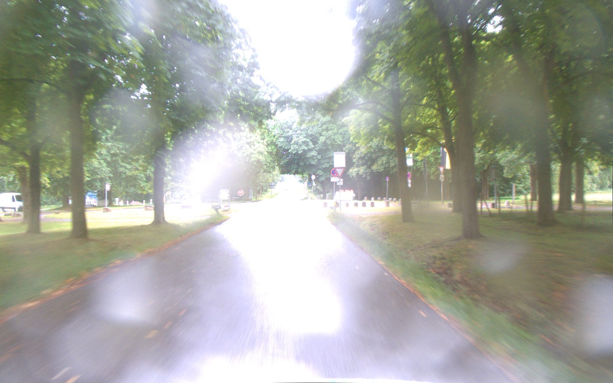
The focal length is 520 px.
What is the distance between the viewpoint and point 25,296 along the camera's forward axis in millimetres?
7681

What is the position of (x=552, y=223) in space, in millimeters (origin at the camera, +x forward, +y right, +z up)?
(20686, 9652, -1360)

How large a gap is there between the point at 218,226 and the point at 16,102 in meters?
8.67

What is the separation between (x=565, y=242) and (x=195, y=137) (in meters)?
19.6

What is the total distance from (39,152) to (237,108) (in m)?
8.93

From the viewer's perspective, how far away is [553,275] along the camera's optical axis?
32.6ft

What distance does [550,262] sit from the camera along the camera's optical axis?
443 inches

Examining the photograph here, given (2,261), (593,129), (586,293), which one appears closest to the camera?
(586,293)

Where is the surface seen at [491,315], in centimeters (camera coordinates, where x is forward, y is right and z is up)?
(618, 215, -145)

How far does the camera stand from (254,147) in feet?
244

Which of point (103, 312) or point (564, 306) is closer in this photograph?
point (103, 312)

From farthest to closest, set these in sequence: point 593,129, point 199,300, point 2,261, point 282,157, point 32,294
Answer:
point 282,157 → point 593,129 → point 2,261 → point 32,294 → point 199,300

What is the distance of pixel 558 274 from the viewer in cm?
994

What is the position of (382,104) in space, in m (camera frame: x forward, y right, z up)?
(25.67, 3.52, 3.98)

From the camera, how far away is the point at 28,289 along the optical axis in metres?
8.09

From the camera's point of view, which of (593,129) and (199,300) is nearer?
(199,300)

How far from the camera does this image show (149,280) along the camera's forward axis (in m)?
8.85

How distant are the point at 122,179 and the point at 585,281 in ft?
202

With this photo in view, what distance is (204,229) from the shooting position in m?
20.5

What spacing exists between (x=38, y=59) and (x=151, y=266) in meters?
8.38

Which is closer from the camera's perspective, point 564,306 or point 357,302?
point 357,302

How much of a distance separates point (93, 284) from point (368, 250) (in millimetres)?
7677

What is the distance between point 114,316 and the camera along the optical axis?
6328mm
